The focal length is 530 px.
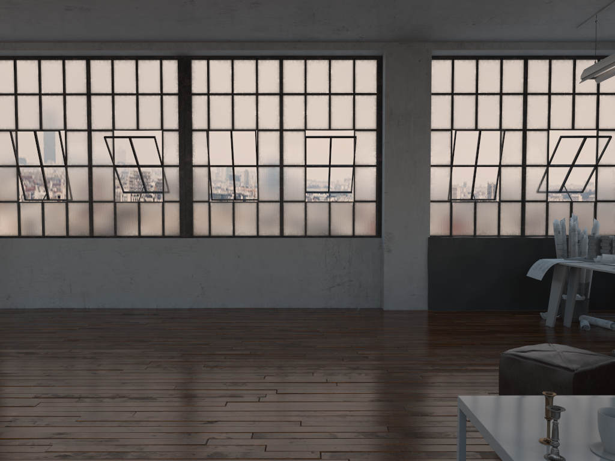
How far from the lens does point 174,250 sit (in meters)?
6.73

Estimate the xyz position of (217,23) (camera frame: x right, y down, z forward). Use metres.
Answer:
(-0.98, -2.42, 5.81)

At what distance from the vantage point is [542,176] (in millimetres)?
6764

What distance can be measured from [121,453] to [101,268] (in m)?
4.60

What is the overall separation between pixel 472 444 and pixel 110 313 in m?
4.93

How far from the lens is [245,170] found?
678 centimetres

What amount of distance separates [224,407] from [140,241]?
4037 mm

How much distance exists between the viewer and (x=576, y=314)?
578 cm

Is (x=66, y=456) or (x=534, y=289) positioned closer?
(x=66, y=456)

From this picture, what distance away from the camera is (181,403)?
3234 millimetres

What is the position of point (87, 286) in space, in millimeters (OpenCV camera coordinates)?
(-2782, 516, 6747)

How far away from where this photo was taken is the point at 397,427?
287 centimetres

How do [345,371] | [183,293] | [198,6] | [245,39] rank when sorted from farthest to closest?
[183,293], [245,39], [198,6], [345,371]

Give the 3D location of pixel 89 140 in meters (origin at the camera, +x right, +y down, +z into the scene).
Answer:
(-2.75, -1.33, 6.71)

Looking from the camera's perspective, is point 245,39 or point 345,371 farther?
point 245,39

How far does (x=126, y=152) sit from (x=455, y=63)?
4.26 m

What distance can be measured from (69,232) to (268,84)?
315 centimetres

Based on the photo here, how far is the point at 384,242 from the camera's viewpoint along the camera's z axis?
6.54 meters

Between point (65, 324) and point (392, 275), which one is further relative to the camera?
point (392, 275)

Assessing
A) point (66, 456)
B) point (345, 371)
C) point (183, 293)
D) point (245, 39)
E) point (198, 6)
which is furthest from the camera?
point (183, 293)

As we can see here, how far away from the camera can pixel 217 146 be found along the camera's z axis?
6.66 m

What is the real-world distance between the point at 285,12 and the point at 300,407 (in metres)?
4.11

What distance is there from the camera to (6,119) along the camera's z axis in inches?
265
